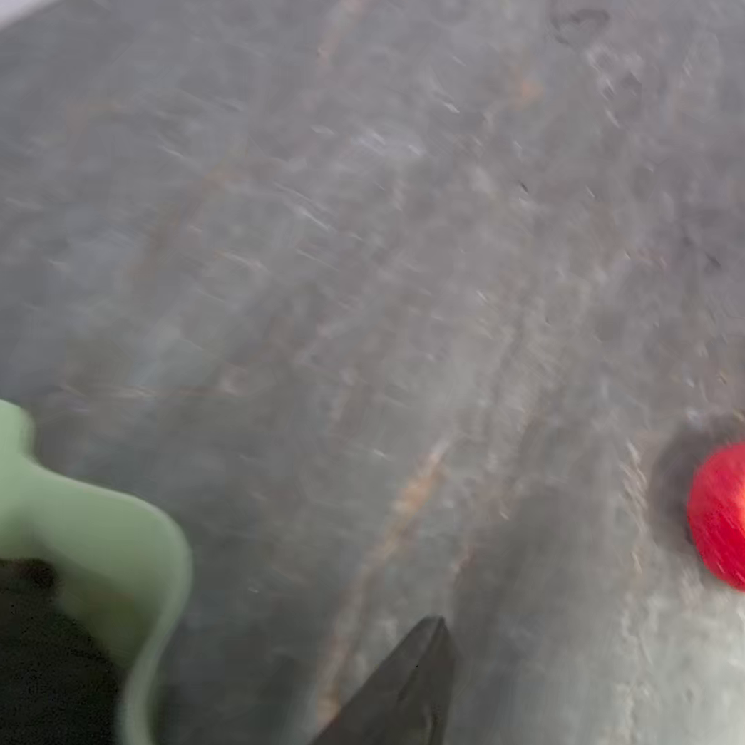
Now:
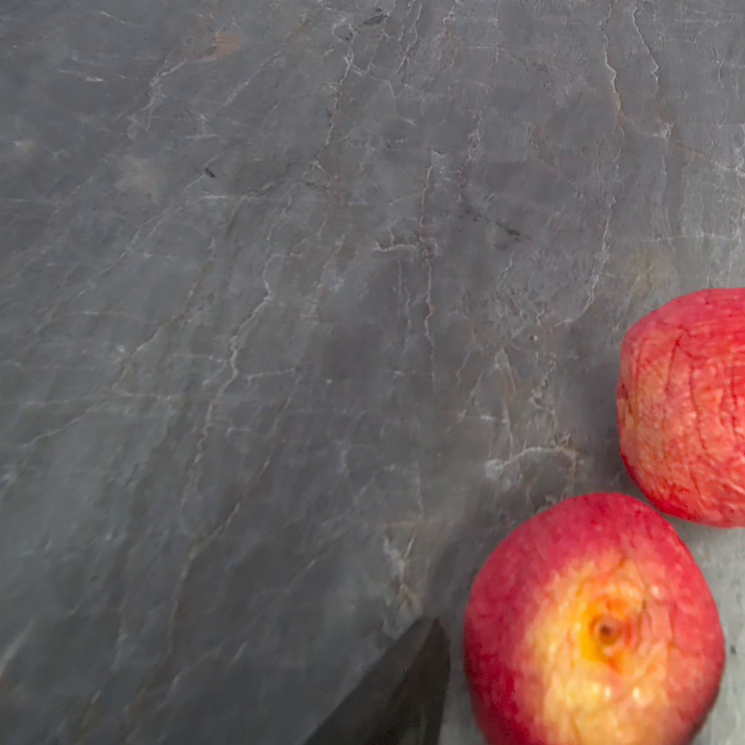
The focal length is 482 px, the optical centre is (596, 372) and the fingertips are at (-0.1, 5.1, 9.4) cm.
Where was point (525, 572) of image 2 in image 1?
[742, 463]
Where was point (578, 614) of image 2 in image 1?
out of view
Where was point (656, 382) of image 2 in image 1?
out of view
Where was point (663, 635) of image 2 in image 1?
out of view
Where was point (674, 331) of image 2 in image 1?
out of view
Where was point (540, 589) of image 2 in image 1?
out of view
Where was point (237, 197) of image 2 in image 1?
[540, 206]
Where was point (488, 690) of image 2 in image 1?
[719, 514]
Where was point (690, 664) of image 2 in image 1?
out of view
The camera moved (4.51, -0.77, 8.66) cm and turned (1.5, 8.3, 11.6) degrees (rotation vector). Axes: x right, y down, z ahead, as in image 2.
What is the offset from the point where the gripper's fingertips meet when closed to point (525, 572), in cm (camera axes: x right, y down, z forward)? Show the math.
In image 1: (742, 463)
Lens distortion: small
Without the rotation = (742, 463) rotated by (-1.5, -8.3, -11.6) degrees = (685, 449)
Shift in x = 685 - 525 = 160 px
Pixels from centre = 685 - 596 = 89 px
Depth = (focal length × move right - pixels from centre × move ahead) / shift = (482 × 4.51 - 89 × 8.66) / 160 = (2173.82 - 770.74) / 160 = 1403.08 / 160 = 8.8 cm
Right of the camera ≈ -1.3 cm
Down from the camera ≈ 3.4 cm
From the fingertips = (right, down, depth) - fingertips = (-1.3, 3.4, 8.8) - (-0.1, 5.1, 9.4) = (-1.2, -1.7, -0.6) cm
Between the fingers? no
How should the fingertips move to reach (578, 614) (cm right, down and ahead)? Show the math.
In image 1: out of view, so can't triangulate
Depth ≈ 8.2 cm
Right of the camera ≈ -0.3 cm
Down from the camera ≈ 3.8 cm
From the fingertips = (right, down, depth) - fingertips = (-0.3, 3.8, 8.2) - (-0.1, 5.1, 9.4) = (-0.2, -1.3, -1.2) cm
Between the fingers? maybe
